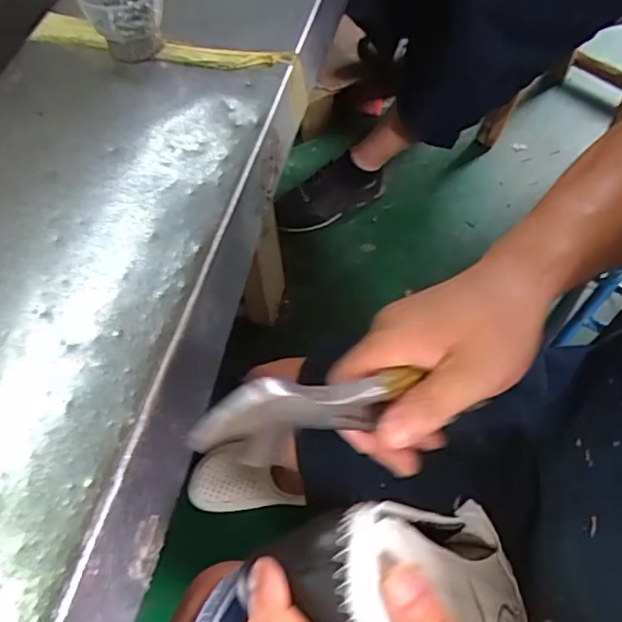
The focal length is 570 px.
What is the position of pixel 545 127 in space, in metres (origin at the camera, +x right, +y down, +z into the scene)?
(0.579, -0.449, 1.400)

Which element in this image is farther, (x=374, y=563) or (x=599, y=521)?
(x=599, y=521)

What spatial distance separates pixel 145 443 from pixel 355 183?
0.993 meters

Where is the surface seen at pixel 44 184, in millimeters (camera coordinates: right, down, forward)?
(-185, -88, 412)

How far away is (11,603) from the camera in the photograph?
28.0 cm

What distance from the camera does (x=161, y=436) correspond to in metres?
0.331

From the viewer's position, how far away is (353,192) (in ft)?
4.083

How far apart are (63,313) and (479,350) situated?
0.832 ft

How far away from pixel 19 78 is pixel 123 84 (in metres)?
0.079

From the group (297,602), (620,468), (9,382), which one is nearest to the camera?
(297,602)

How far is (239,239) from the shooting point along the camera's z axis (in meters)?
0.424

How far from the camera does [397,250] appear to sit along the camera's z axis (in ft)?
4.034

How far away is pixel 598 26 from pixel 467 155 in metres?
0.439

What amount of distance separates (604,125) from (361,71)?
0.623 meters

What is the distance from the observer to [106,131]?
435 millimetres

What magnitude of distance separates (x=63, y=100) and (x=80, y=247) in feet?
0.461

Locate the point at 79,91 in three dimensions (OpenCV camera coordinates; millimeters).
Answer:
(-179, -170, 461)

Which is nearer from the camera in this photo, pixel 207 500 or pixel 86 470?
pixel 86 470

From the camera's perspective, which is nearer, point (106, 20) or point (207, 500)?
point (106, 20)

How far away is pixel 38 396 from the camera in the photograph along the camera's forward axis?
0.336 meters

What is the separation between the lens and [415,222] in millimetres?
1264

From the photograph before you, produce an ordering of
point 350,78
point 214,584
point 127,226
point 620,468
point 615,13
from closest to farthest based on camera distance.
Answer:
point 620,468 → point 127,226 → point 214,584 → point 615,13 → point 350,78

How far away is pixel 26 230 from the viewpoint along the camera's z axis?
0.395 metres
